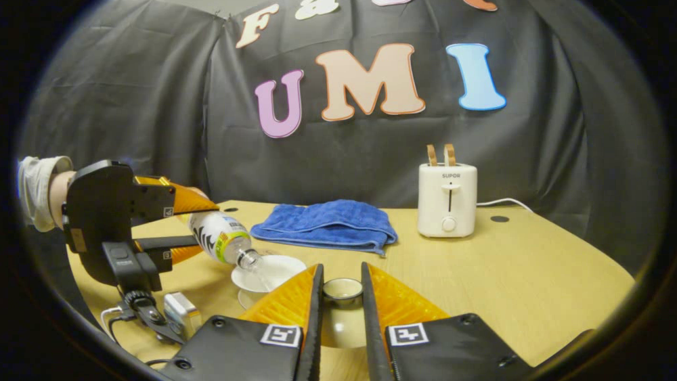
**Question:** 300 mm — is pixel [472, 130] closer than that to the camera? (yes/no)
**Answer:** no

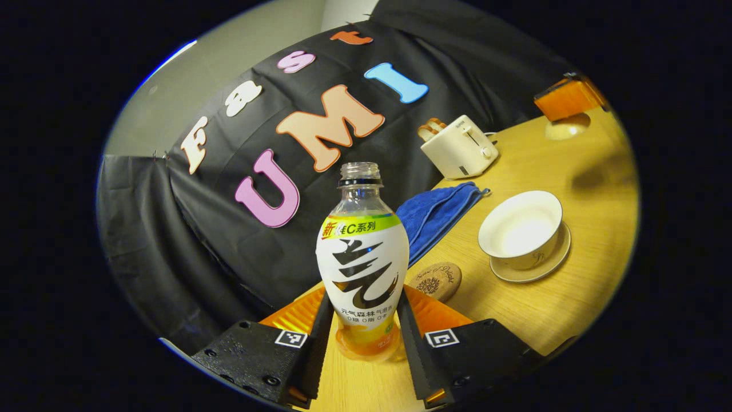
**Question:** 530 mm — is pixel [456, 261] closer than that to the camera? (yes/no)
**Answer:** yes

